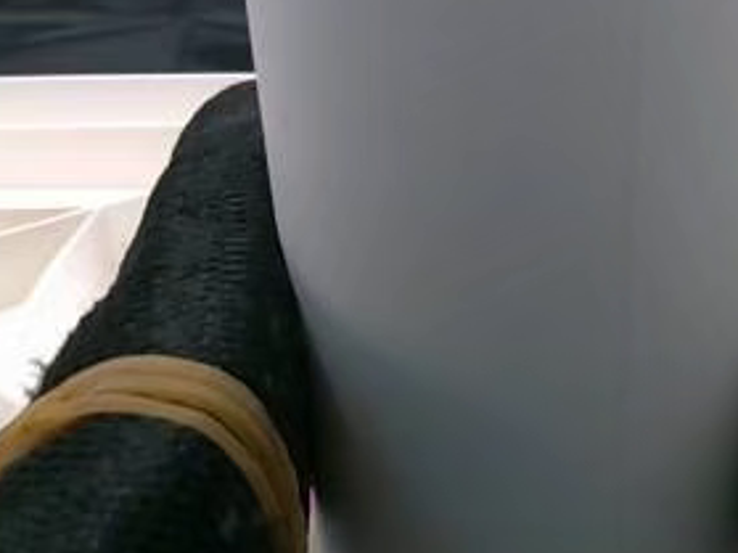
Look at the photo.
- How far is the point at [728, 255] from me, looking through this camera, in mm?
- 63 millimetres
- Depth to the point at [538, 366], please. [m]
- 0.064 metres
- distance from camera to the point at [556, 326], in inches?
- 2.4 inches
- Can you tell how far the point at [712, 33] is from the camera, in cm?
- 5.6 centimetres
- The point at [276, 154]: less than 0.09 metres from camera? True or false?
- true
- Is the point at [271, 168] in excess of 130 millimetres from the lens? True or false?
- false
